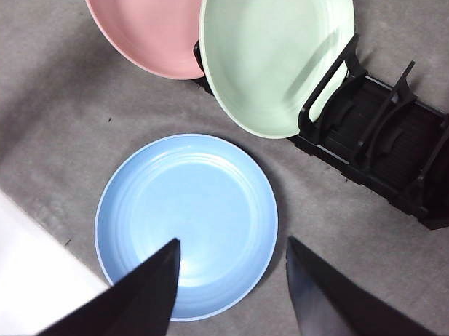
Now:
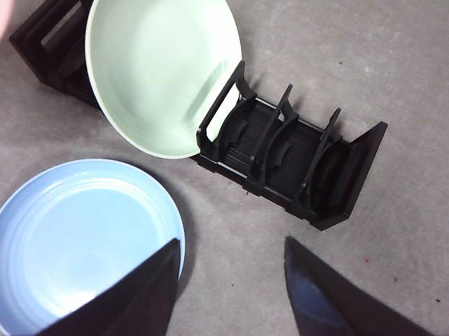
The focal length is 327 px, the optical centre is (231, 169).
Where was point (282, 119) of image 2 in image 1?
[395, 101]
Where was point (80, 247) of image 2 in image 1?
[178, 216]
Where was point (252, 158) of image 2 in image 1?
[360, 143]
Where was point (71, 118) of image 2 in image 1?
[176, 93]
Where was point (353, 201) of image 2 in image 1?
out of view
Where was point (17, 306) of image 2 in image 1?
[123, 263]
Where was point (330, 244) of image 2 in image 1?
[441, 246]
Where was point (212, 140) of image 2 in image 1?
[313, 120]
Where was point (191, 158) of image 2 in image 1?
[289, 138]
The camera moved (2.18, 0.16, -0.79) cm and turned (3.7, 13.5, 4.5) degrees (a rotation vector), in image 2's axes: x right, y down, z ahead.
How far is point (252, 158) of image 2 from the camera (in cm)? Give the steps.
Same point in image 1: (360, 143)
Lens distortion: small
With the camera's turn undone = (360, 143) rotated by (-3.7, -13.5, -4.5) degrees = (275, 159)
Disparity in x = 275 - 252 = 23 px
Pixels from centre = 275 - 231 = 44 px
Depth = (focal length × move right - pixels from centre × move ahead) / disparity = (327 × 2.18 - 44 × (-0.79)) / 23 = (712.86 - (-34.76)) / 23 = 747.62 / 23 = 32.5 cm
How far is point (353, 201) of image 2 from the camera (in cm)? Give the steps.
Same point in image 1: out of view, so can't triangulate
Estimated depth ≈ 32.3 cm
